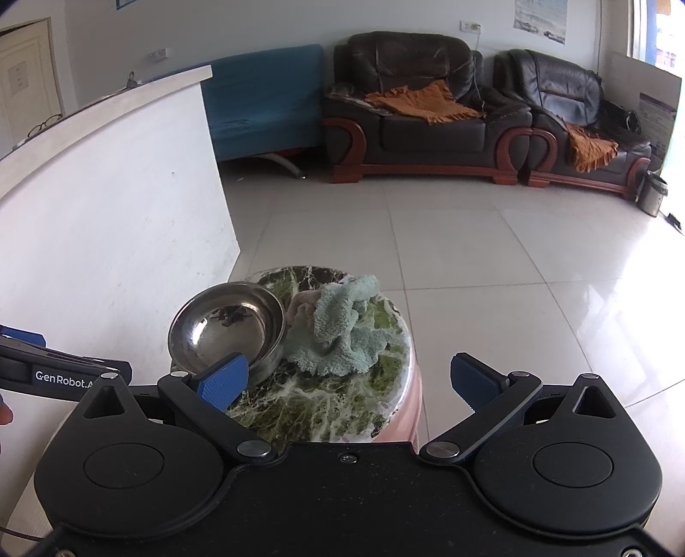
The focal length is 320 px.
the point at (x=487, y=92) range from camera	188.5 centimeters
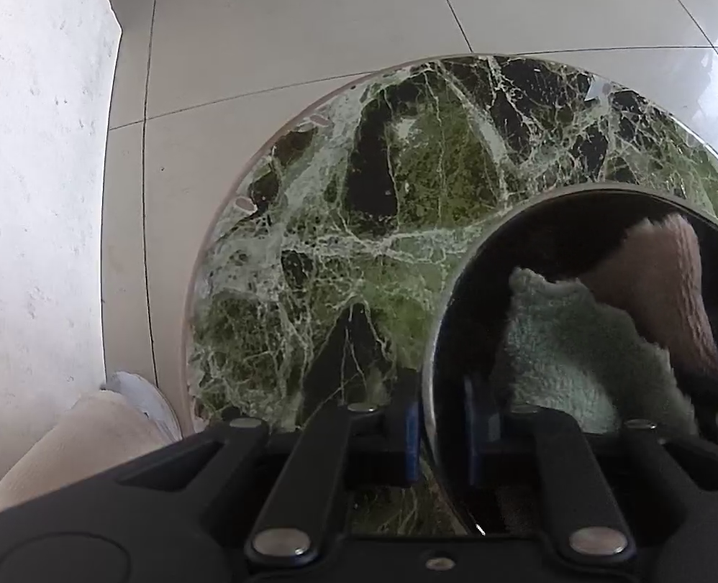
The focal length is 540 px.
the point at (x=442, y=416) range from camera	13.4 centimeters
